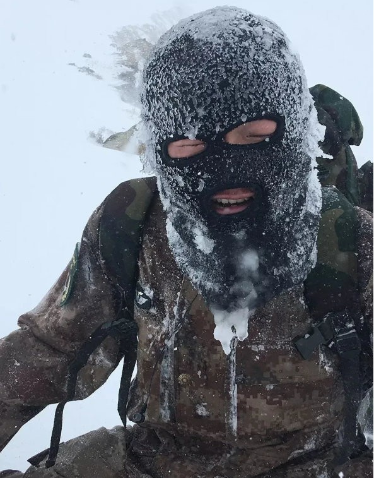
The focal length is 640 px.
> How long is the frost-covered face mask in reality (centimeters)?
Roughly 43.4 cm.
> Planning a pinch grasp: is the frost-covered face mask narrower than the 10 cm finger gap? Write 1 for yes and 0 for no.
0
> Tell me the distance between the black plastic buckle near (313,340) and the black webbing strap near (348,369). (Unit: centimeters)
Roughly 6.1 cm.
